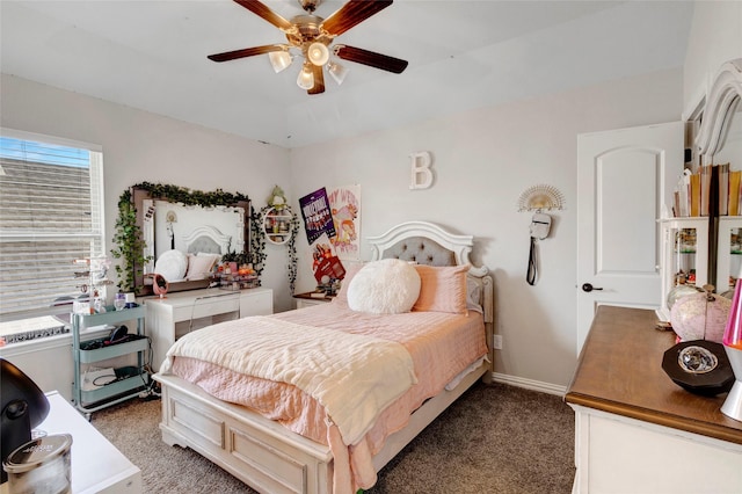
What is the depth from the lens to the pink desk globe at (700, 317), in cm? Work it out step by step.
Opposite edges: (670, 316), (728, 316)
Actual size across the line of sight ≈ 17.2 cm
Apparent size = 728 − 670 = 58 px
Focal length ≈ 350 px
Depth = focal length × actual size ÷ apparent size = 350 × 17.2 ÷ 58 = 103.8 cm
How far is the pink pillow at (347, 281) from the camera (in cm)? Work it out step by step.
Opposite edges: (358, 261), (339, 303)
Actual size across the line of sight ≈ 42.7 cm
Apparent size = √((358 − 339)² + (303 − 261)²) = 46 px
Depth = focal length × actual size ÷ apparent size = 350 × 42.7 ÷ 46 = 324.9 cm
